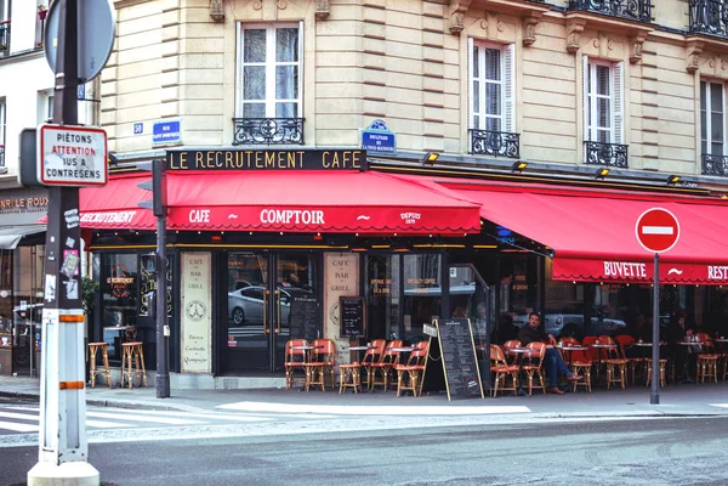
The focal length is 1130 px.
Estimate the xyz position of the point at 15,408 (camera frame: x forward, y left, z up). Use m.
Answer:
(17.11, 5.28, -2.51)

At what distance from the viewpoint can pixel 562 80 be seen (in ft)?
73.3

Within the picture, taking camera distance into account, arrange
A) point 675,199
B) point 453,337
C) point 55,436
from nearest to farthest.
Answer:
point 55,436 → point 453,337 → point 675,199

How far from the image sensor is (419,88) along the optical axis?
797 inches

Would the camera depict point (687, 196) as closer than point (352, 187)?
No

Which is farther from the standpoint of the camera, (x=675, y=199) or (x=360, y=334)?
(x=675, y=199)

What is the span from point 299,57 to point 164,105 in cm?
253

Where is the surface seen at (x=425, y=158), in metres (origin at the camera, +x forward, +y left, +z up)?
(19.94, -1.08, 1.49)

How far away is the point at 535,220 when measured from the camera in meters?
19.2

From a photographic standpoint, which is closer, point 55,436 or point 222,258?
point 55,436

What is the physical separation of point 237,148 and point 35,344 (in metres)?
7.01

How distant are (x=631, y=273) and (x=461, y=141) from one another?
13.8 feet

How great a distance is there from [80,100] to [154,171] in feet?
15.0

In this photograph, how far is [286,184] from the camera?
18.8 meters

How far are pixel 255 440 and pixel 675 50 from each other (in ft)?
50.3

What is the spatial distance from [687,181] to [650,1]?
12.8ft

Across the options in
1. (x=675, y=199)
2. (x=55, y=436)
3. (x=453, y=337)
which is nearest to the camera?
(x=55, y=436)

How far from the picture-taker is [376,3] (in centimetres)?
1980

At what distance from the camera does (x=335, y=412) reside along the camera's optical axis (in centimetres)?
1633

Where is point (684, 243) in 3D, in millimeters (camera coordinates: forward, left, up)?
(20672, -5870, -11)

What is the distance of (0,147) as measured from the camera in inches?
956

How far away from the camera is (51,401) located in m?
8.38

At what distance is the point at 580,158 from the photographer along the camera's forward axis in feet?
73.7
